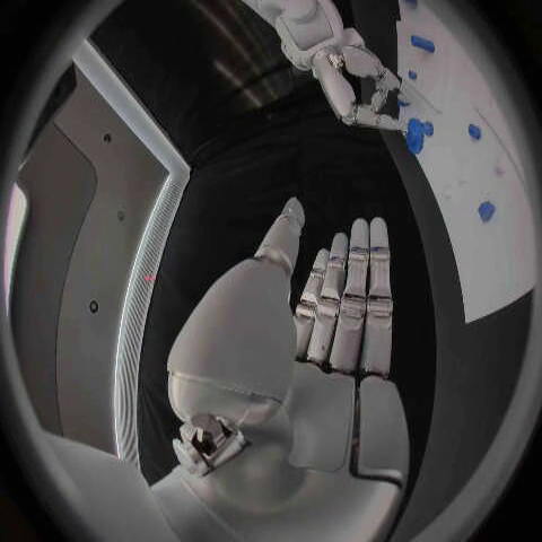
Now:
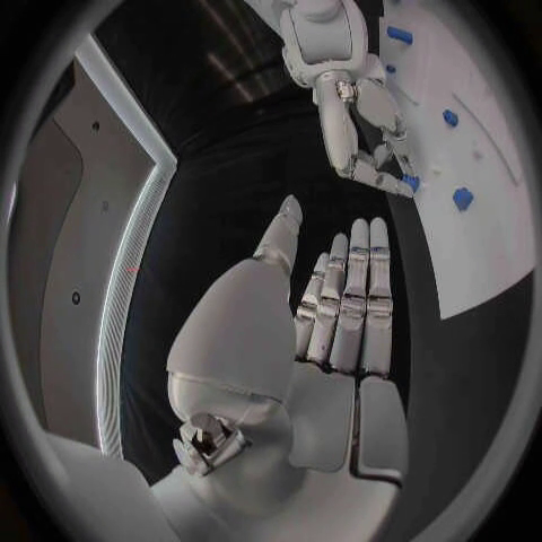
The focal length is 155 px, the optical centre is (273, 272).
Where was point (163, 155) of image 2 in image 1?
[176, 163]
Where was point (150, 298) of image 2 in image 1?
[168, 306]
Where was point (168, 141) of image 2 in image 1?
[180, 150]
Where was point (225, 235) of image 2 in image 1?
[243, 242]
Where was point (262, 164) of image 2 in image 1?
[276, 169]
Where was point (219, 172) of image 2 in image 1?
[233, 178]
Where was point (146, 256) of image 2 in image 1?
[162, 265]
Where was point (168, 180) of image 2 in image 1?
[182, 188]
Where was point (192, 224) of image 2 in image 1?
[208, 232]
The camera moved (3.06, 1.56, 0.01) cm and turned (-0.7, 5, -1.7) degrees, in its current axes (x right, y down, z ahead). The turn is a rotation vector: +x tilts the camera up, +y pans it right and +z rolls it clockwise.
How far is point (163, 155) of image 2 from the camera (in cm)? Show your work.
In image 1: (176, 163)
Lens distortion: too large to triangulate
Estimated depth ≈ 112.2 cm
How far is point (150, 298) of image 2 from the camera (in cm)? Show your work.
In image 1: (168, 306)
Lens distortion: too large to triangulate
Estimated depth ≈ 88.6 cm
